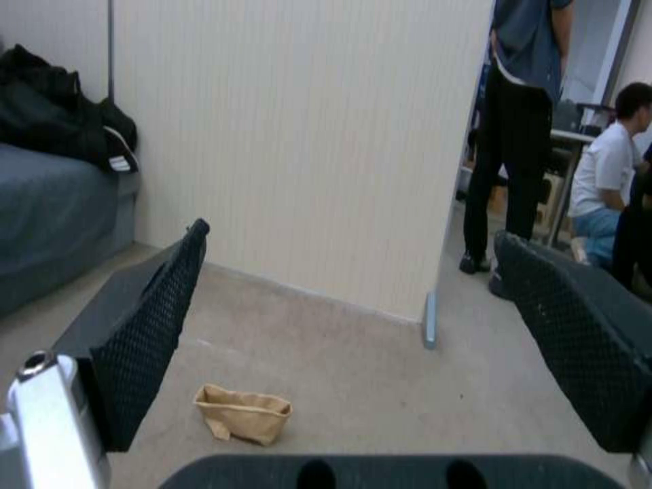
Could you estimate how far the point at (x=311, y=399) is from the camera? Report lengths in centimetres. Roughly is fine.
86cm.
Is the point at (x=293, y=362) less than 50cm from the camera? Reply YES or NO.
NO.
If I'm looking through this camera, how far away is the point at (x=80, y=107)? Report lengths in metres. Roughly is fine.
1.15m.
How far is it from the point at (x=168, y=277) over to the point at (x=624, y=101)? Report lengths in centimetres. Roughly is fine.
325cm.
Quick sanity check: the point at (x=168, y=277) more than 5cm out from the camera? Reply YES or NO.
YES.
